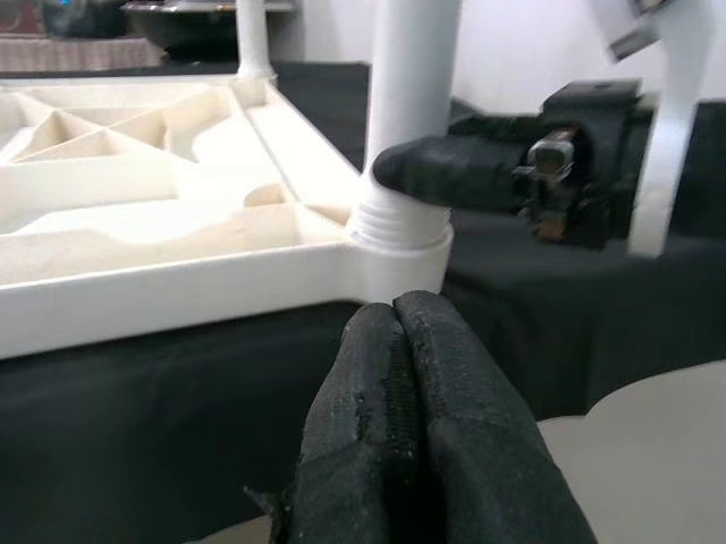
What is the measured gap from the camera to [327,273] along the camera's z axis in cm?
24.2

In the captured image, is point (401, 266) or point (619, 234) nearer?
point (619, 234)

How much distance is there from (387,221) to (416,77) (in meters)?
0.067

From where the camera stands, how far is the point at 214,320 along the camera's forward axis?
0.770 feet

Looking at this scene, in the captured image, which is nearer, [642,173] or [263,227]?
[642,173]

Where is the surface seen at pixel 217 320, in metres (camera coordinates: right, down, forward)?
(-0.075, 0.024, 0.235)

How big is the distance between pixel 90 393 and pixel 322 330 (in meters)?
0.107

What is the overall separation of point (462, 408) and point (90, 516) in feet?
0.670

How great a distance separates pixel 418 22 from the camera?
19.4 centimetres

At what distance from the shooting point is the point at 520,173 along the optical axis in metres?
0.175

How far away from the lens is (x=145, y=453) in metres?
0.196

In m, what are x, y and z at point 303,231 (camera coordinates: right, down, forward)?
(-0.035, -0.023, 0.260)

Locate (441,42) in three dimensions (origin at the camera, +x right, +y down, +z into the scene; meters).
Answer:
(0.033, -0.100, 0.200)

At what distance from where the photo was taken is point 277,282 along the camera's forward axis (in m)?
0.237

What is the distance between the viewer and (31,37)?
3.446ft

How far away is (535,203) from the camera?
17.6 cm

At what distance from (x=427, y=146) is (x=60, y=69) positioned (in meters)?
1.216

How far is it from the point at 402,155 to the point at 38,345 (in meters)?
0.187

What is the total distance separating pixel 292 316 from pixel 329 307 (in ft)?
0.068

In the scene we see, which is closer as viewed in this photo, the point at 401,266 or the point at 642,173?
the point at 642,173

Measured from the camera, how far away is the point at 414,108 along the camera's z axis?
0.685 ft
